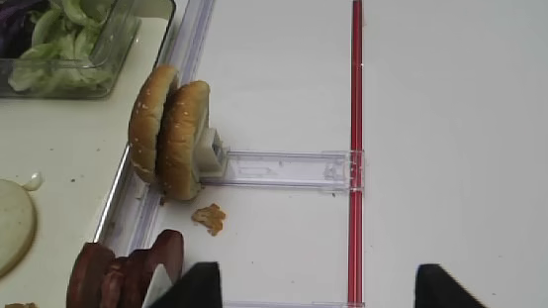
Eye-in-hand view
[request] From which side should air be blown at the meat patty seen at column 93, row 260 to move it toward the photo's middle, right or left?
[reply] Left
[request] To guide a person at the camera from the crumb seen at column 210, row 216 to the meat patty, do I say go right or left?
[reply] Left
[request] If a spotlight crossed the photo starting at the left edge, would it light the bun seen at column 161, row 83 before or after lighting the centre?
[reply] Before
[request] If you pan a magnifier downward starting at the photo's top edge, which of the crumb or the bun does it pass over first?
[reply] The bun
